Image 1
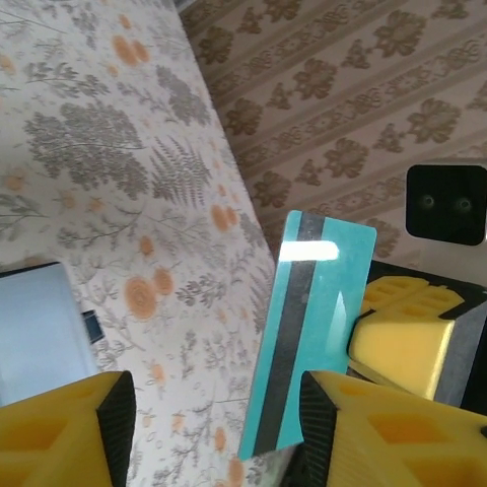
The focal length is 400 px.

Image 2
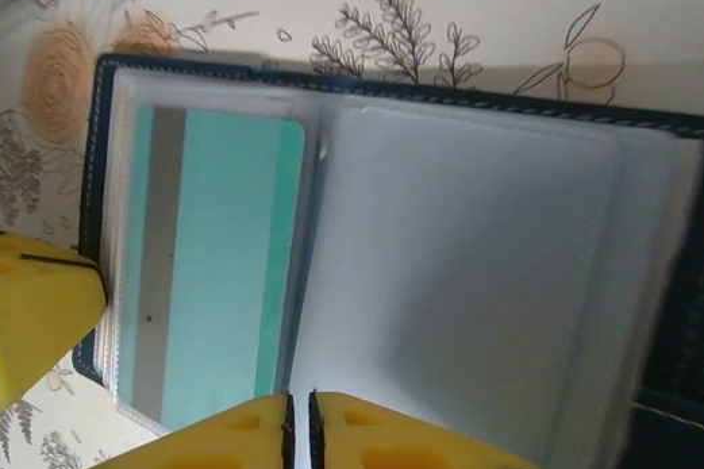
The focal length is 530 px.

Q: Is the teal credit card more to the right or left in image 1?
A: right
